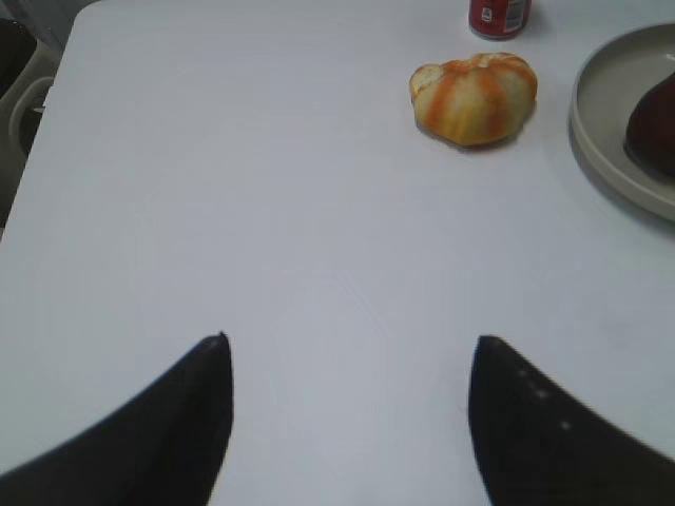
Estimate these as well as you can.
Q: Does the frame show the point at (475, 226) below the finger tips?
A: No.
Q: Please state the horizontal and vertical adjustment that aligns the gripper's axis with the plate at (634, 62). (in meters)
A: It's 0.245 m right and 0.051 m up.
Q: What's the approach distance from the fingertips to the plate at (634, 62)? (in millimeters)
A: Close to 365 mm.
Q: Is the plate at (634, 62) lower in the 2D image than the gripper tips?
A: No.
